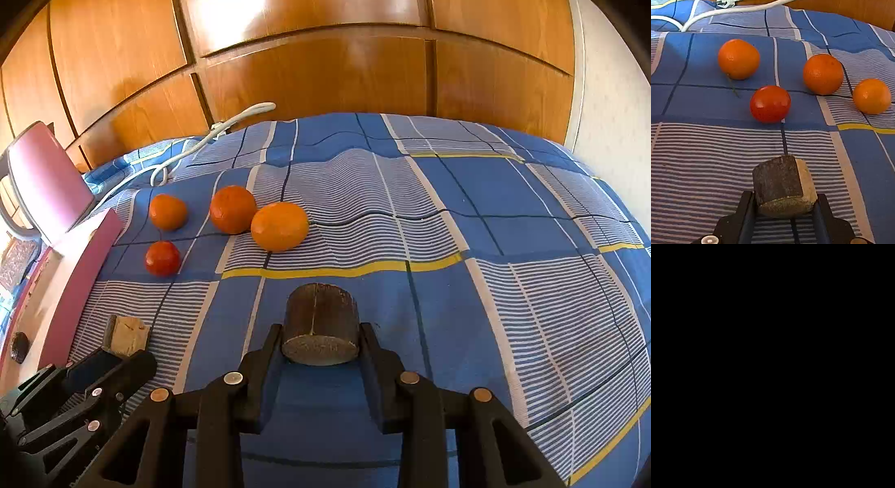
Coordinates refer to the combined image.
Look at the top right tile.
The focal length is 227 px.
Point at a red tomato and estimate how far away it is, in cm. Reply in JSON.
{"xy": [769, 104], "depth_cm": 15.8}
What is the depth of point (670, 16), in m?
0.317
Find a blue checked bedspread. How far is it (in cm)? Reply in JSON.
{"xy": [712, 164], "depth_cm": 13.6}
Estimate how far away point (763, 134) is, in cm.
16.2
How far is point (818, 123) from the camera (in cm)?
18.0
